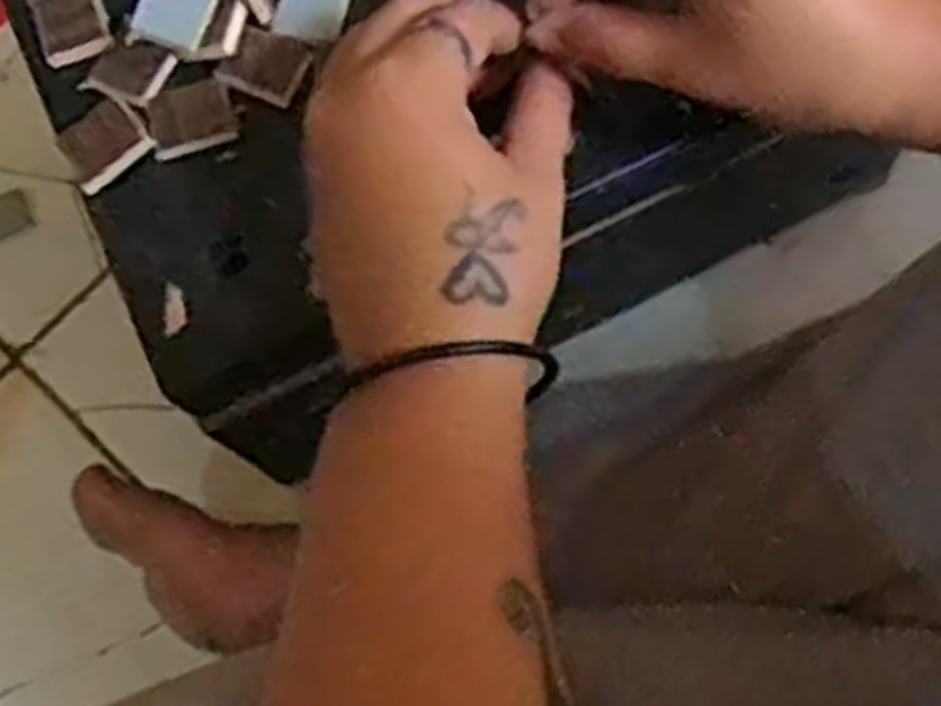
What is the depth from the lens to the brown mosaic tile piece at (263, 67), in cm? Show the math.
Edge pixels: (221, 62), (296, 93)
Actual size across the line of sight ≈ 2.5 cm
Size in the image = √((296 − 221)² + (93 − 62)²) = 81 px
Focal length ≈ 1210 px
Depth = focal length × actual size ÷ size in the image = 1210 × 2.5 ÷ 81 = 37.3 cm
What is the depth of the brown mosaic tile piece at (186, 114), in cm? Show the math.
Edge pixels: (149, 132), (233, 105)
Actual size across the line of sight ≈ 2.7 cm
Size in the image = √((233 − 149)² + (132 − 105)²) = 88 px
Depth = focal length × actual size ÷ size in the image = 1210 × 2.7 ÷ 88 = 37.1 cm
